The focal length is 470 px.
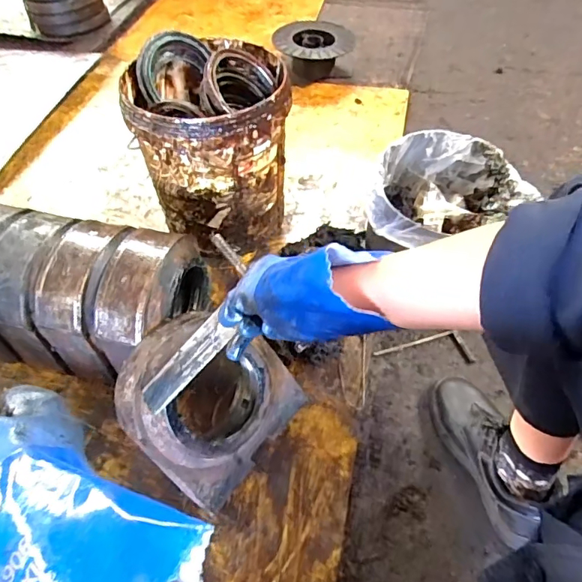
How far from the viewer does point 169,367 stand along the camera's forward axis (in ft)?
1.856

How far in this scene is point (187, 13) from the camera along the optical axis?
75.10 inches

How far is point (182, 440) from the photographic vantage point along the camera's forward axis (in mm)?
609

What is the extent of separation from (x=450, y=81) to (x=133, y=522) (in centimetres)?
170.5

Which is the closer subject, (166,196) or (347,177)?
(166,196)

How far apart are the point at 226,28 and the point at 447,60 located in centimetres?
86.9

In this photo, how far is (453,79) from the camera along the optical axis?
5.206 feet

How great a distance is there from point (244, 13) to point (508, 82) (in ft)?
3.656

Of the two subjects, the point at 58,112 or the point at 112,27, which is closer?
the point at 58,112

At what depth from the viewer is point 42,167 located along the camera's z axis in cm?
120.1

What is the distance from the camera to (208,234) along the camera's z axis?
0.968 m

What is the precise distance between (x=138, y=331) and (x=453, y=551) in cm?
55.9

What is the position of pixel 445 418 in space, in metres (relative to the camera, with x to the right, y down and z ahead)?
(0.256, 0.212, 0.770)

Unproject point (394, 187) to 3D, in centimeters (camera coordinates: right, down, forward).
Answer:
(23.3, -23.1, 104.2)

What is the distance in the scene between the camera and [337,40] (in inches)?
61.20

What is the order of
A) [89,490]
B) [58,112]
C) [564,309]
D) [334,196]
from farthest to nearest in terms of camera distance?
[58,112] > [334,196] > [564,309] > [89,490]

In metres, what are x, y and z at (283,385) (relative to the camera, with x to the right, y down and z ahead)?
(-0.011, 0.150, 0.735)

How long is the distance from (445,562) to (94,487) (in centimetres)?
62.0

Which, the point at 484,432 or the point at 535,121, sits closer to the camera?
the point at 484,432

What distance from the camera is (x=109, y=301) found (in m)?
0.683

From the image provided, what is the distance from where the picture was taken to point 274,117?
818 millimetres

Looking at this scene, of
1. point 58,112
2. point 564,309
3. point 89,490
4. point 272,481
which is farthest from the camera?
point 58,112

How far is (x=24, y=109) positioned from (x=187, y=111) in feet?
2.696
